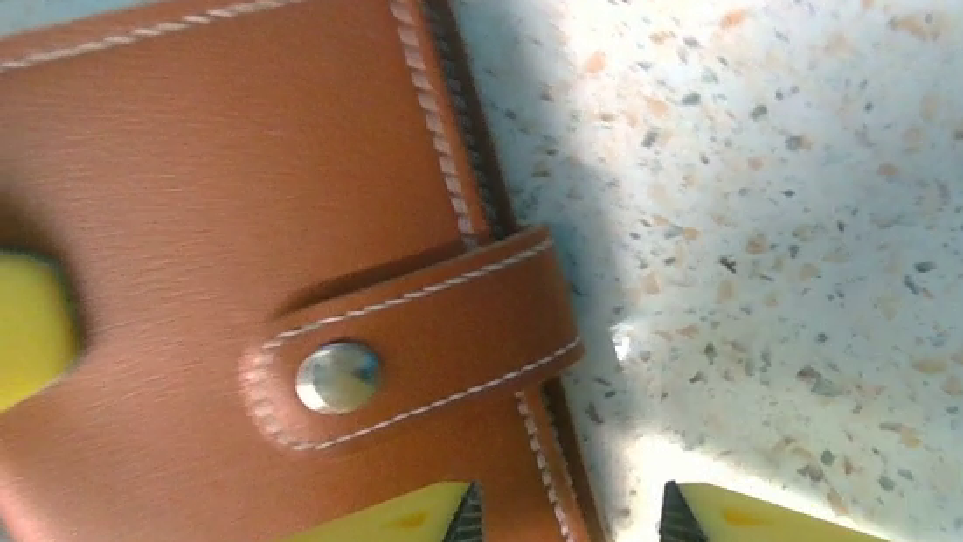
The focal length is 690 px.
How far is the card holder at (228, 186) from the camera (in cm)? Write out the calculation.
Real size ≈ 6.5 cm
Edge pixels: (79, 309), (570, 309)
Apparent size = 570 - 79 = 491 px
Depth = focal length * real size / apparent size = 690 * 6.5 / 491 = 9.1 cm
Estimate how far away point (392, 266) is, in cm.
9.4
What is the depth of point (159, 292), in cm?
8.9
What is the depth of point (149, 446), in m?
0.091
